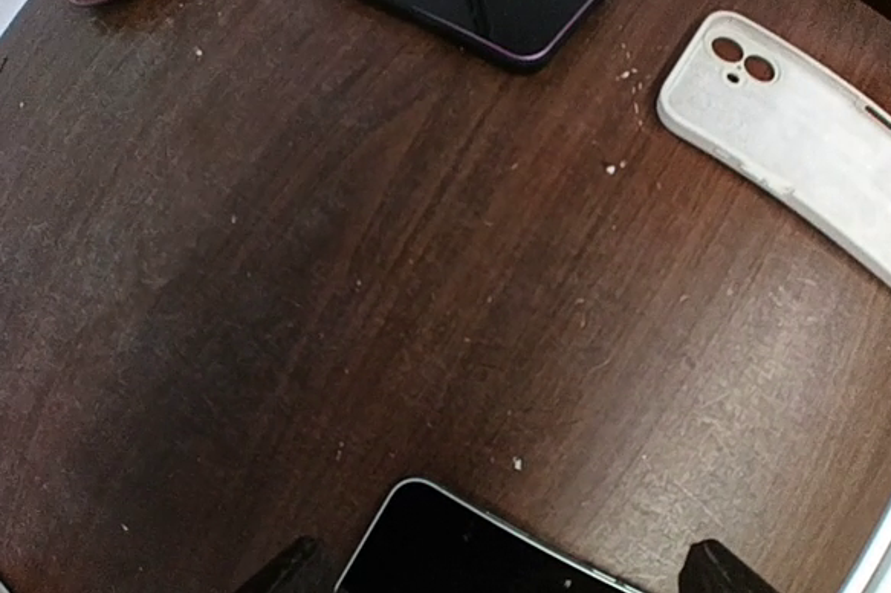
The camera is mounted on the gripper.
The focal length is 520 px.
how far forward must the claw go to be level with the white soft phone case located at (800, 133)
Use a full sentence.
For the fingertips to be even with the white soft phone case located at (800, 133), the arm must advance 0.152 m.
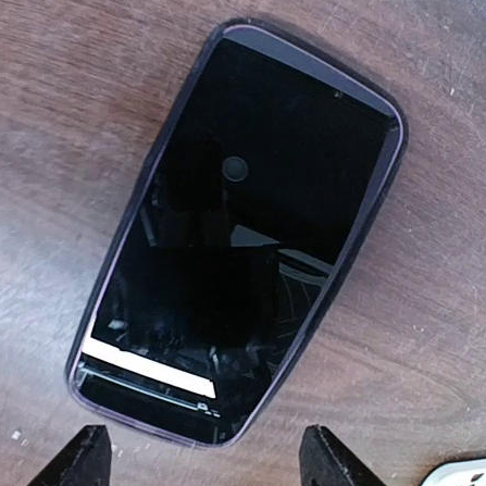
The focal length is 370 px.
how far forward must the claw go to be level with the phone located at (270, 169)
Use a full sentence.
For the fingertips to be even with the phone located at (270, 169), the arm must advance 0.051 m.
